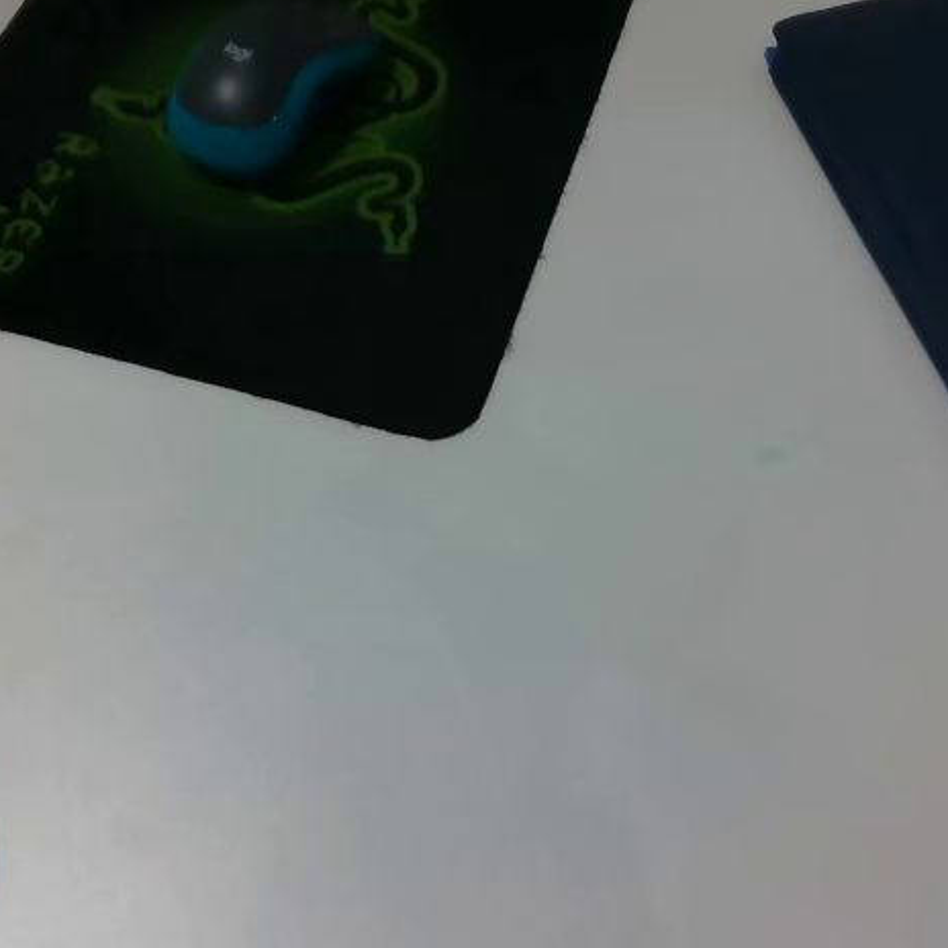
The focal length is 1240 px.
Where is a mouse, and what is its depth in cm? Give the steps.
Position in the image: (248, 90)
Opposite edges: (210, 31), (311, 118)
Size in the image = √((311 − 210)² + (118 − 31)²) = 133 px
True size ≈ 5.0 cm
Distance from the camera = focal length × true size ÷ size in the image = 1240 × 5.0 ÷ 133 = 46.6 cm
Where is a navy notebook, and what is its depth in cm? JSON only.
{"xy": [938, 101], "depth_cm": 46.0}
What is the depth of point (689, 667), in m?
0.365
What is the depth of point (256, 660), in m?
0.371
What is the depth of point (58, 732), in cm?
10.9
